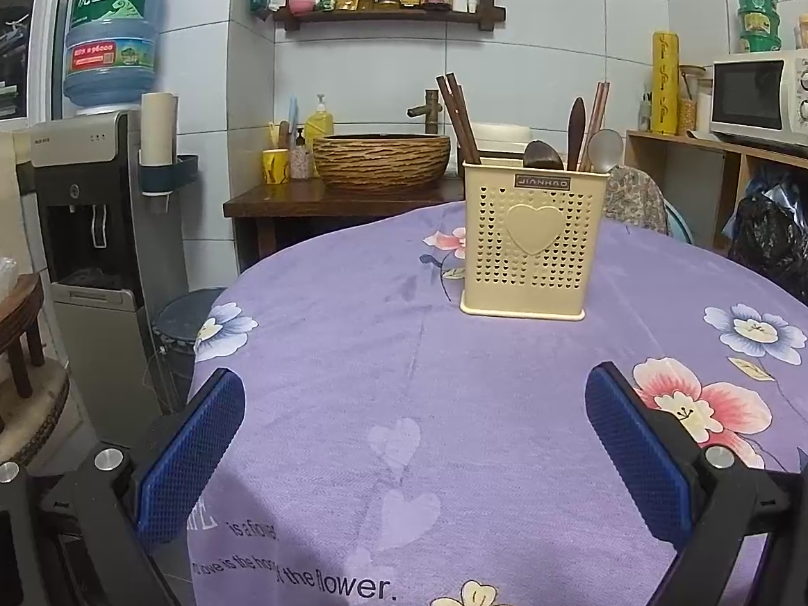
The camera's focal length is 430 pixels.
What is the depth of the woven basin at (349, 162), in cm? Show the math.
Actual size ~ 13.6 cm
Edge pixels: (381, 134), (381, 189)
Size in the image = 189 - 134 = 55 px
Depth = focal length * actual size / size in the image = 430 * 13.6 / 55 = 106.3 cm
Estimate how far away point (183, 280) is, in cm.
109.7
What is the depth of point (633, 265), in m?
0.571
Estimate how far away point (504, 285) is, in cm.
42.6
